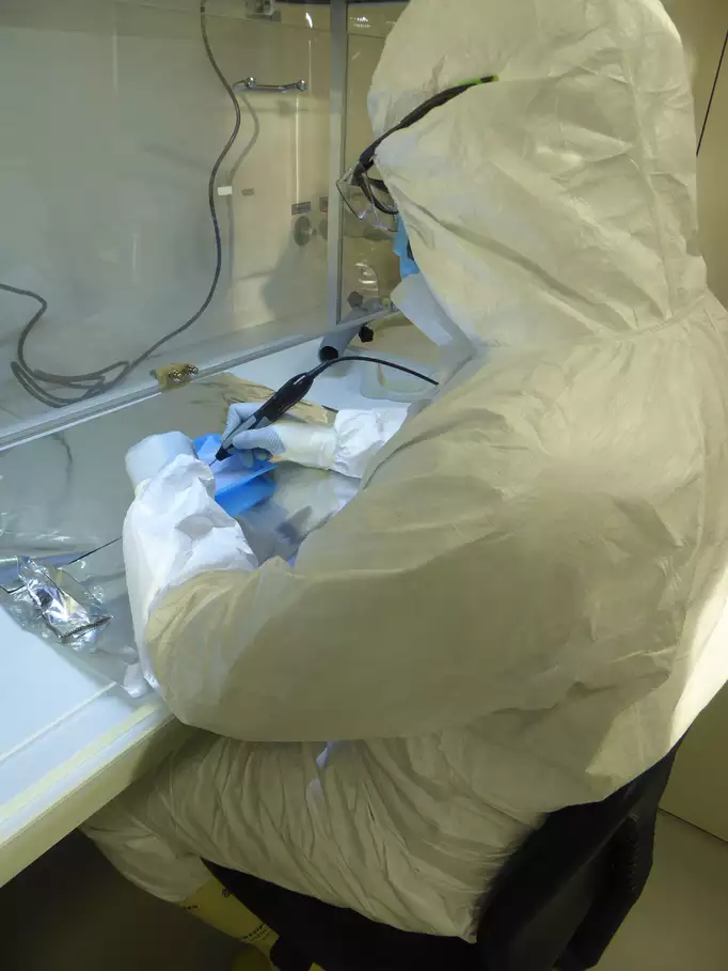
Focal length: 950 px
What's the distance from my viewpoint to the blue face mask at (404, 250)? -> The depth is 1098 mm.
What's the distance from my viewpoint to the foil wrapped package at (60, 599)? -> The depth is 991 mm.
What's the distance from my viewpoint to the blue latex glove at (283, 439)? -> The depth is 1259 mm.
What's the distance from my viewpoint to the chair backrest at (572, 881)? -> The depth is 938 mm.
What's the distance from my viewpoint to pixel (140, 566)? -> The depth is 990 mm.
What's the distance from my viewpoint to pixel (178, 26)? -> The depth is 1485 mm.
